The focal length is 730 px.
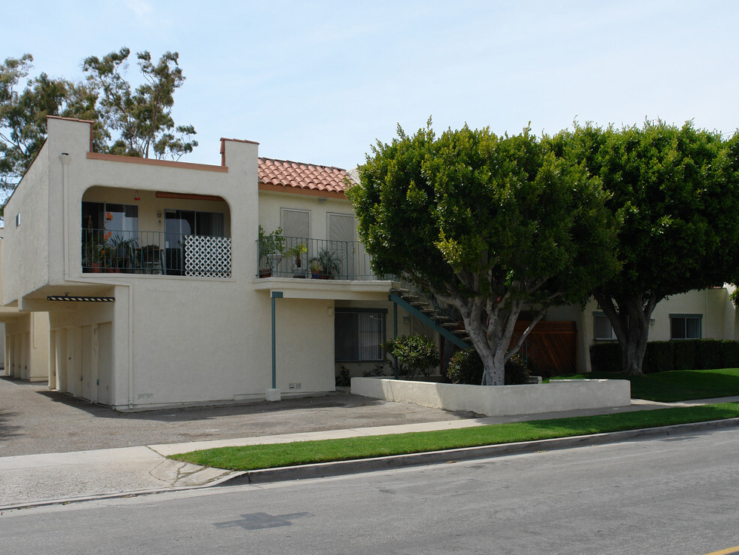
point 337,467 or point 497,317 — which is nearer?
point 337,467

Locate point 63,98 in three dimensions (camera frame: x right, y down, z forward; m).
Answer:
(-16.24, -9.51, 39.19)

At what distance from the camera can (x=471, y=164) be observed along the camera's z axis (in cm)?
1548

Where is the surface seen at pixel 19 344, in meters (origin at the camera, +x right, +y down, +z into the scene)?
(-16.92, 3.23, 35.77)

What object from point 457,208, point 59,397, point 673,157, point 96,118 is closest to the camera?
point 457,208

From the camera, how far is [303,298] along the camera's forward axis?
65.2ft

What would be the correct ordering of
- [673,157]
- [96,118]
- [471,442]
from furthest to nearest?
[96,118]
[673,157]
[471,442]

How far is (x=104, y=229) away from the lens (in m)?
19.2

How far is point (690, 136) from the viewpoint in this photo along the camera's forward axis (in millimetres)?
19513

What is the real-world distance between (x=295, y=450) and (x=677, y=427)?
7.32 m

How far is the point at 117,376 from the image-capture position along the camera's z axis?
17.4 metres

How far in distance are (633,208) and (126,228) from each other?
13404 mm

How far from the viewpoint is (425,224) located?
15.5 metres

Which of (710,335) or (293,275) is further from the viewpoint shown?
(710,335)

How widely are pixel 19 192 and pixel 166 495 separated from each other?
16745 mm

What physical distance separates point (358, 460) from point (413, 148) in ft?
26.1

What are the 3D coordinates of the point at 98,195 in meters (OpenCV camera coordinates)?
(-7.14, -2.15, 19.41)

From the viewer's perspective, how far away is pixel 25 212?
21.2m

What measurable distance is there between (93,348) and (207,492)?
12.6 meters

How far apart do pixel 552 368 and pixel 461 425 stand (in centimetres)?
1177

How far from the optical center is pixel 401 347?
62.1ft

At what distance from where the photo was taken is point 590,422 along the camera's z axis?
45.6ft

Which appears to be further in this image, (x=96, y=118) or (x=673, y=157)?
(x=96, y=118)
